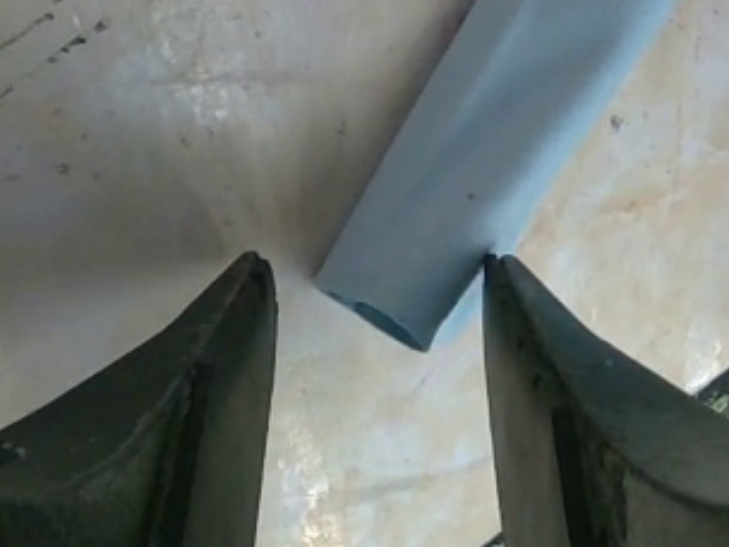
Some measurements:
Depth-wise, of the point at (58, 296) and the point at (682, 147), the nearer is the point at (58, 296).
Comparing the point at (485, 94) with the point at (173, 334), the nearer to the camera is the point at (173, 334).
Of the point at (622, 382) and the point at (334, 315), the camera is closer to the point at (622, 382).
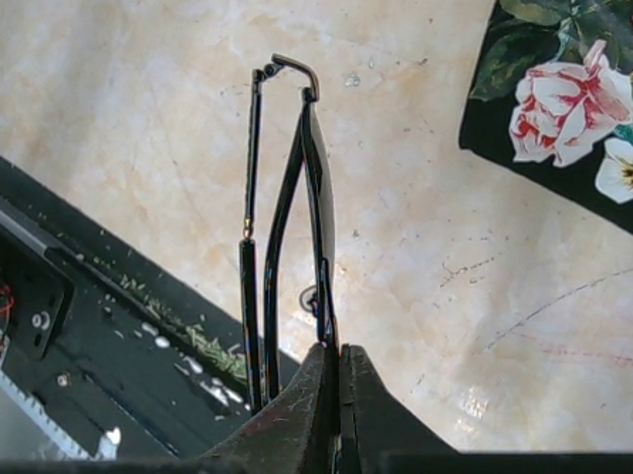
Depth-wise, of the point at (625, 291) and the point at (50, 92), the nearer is the point at (625, 291).
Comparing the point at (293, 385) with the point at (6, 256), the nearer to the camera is the point at (293, 385).
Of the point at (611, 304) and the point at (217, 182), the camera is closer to the point at (611, 304).
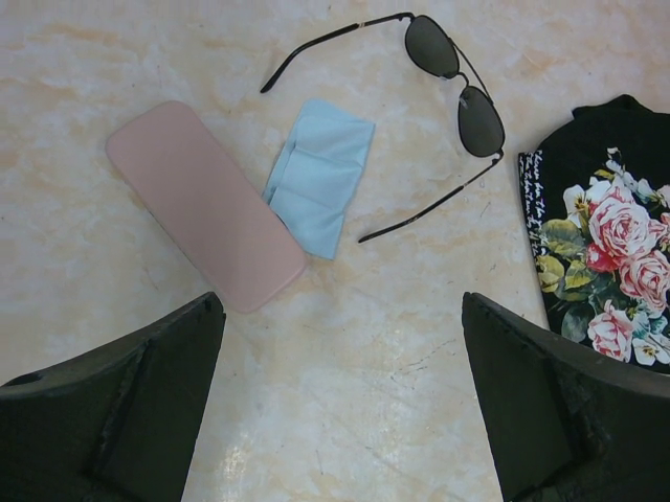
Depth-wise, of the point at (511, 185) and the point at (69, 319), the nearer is the point at (69, 319).
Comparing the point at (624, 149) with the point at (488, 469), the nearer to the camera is the point at (488, 469).
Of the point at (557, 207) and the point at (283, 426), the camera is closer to the point at (283, 426).
